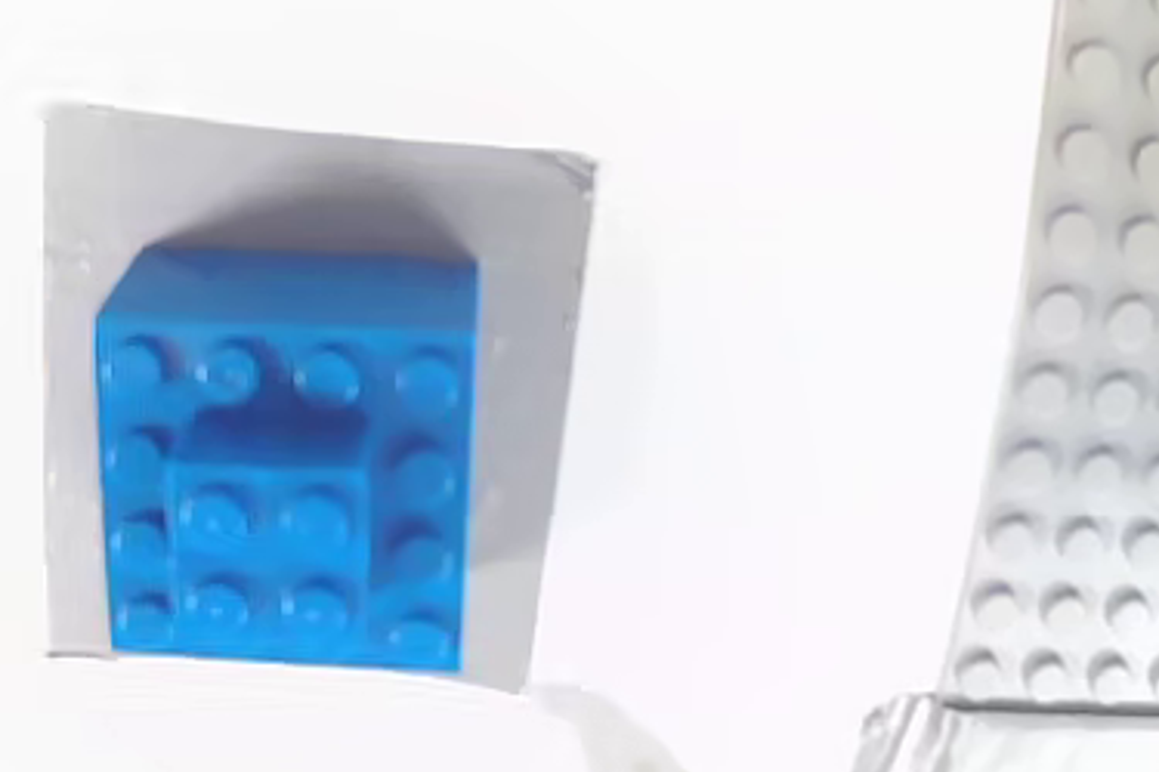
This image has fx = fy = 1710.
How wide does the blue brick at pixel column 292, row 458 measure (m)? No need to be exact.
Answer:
0.03 m
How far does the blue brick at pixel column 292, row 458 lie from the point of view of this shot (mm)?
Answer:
137 mm
